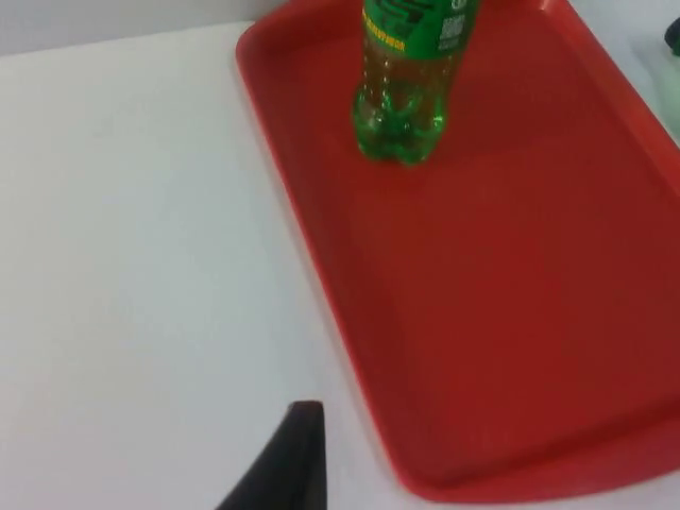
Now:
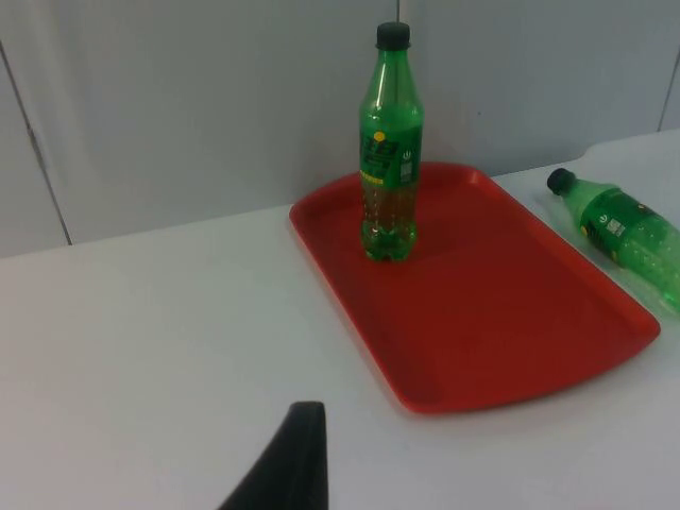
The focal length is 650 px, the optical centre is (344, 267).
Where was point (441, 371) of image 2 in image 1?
[462, 407]
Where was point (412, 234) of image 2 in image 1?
[438, 118]
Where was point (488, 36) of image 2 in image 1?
out of view
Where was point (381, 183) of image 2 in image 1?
[401, 48]
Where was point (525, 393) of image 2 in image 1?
[599, 481]
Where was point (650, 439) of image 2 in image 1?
out of view
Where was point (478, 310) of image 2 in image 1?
[531, 281]
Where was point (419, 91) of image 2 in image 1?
out of view
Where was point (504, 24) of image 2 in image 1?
out of view
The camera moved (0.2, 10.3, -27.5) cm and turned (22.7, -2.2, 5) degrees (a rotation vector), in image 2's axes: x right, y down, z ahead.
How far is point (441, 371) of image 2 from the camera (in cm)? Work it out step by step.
Match in image 1: (462, 407)
Lens distortion: small
Corrected for the turn = (462, 407) rotated by (-22.7, 2.2, -5) degrees = (540, 707)
Disparity in y = 707 - 371 = 336 px
Pixels from centre = 707 - 267 = 440 px
Depth = (focal length * move down - pixels from centre * move ahead) / disparity = (650 * 10.3 - 440 * (-27.5)) / 336 = (6695 - (-12100)) / 336 = 18795 / 336 = 55.9 cm
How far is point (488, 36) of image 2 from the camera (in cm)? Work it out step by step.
Match in image 1: out of view, so can't triangulate
Depth ~ 72.0 cm
